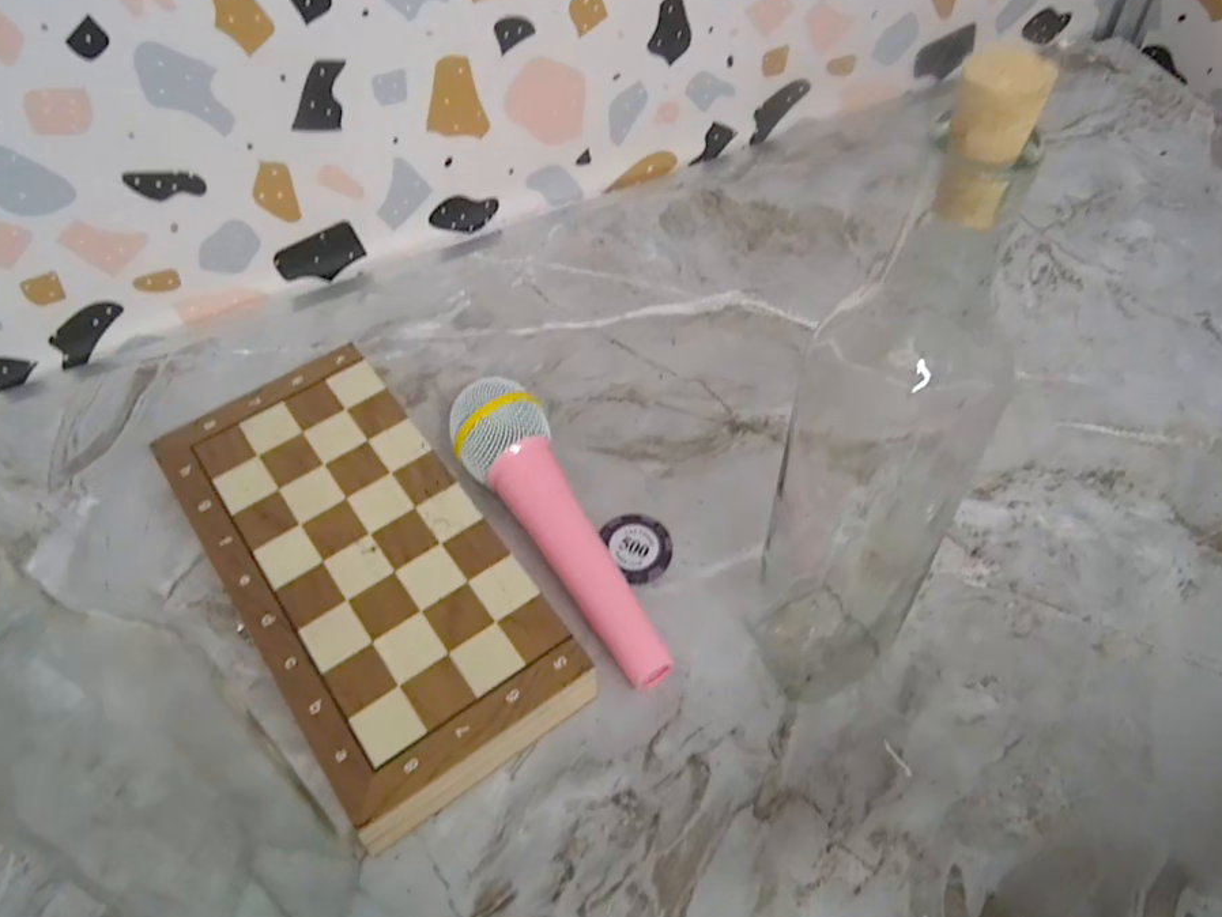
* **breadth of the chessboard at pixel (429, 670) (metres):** 0.117
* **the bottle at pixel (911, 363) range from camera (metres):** 0.279
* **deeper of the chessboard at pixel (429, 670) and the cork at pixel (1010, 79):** chessboard
